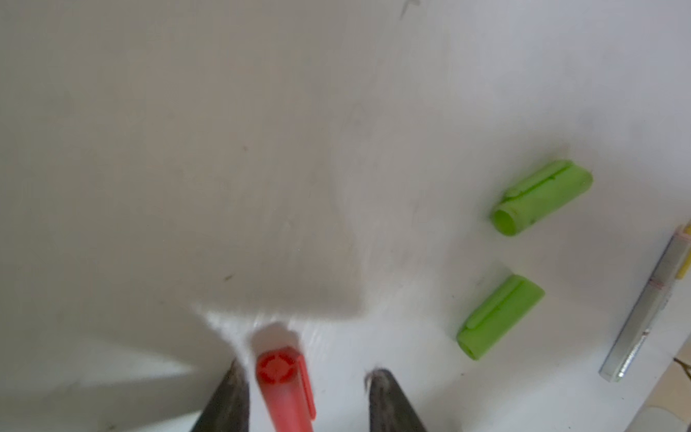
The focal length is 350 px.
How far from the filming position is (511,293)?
15.4 cm

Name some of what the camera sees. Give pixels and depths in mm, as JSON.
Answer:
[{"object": "red cap", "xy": [288, 410], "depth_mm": 98}]

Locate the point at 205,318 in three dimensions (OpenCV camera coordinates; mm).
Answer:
(-33, 23, 80)

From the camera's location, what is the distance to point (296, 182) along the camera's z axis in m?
0.078

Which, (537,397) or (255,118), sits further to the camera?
(537,397)

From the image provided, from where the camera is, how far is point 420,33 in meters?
0.080

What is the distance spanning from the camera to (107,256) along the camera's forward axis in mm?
61

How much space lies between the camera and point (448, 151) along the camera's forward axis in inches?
4.02

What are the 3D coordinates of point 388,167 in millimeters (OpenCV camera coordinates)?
(11, -12, 91)

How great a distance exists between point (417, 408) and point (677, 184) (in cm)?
21.1

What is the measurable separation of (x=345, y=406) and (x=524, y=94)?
0.115m

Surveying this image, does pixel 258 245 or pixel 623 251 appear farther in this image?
pixel 623 251

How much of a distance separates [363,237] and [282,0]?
0.059 meters

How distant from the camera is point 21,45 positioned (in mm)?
43

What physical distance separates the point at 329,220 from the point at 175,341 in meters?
0.045

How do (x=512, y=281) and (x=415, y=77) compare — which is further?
(x=512, y=281)

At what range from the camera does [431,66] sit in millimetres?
85

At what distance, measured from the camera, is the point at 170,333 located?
0.251 feet
